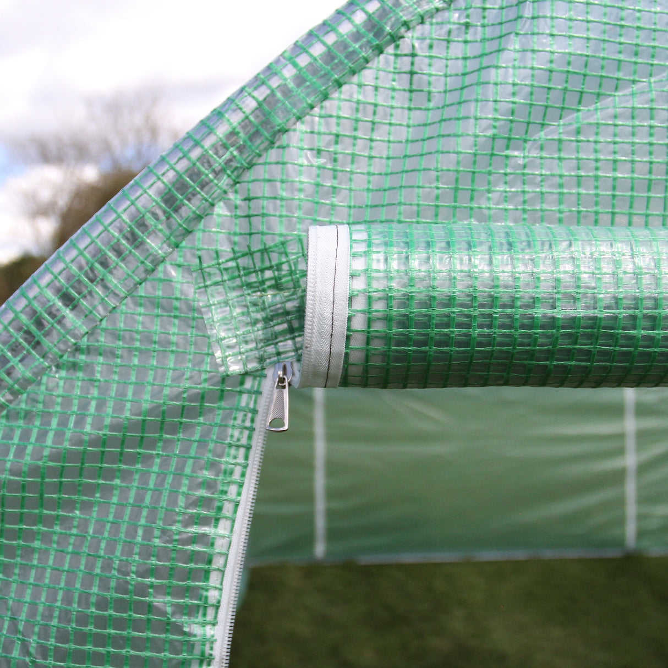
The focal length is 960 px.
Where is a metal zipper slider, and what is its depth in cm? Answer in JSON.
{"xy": [280, 397], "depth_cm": 59.9}
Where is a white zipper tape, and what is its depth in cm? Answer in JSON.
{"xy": [326, 306], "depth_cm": 54.5}
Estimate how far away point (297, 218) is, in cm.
61.5
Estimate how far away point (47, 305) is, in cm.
60.1
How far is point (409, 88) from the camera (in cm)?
63.1
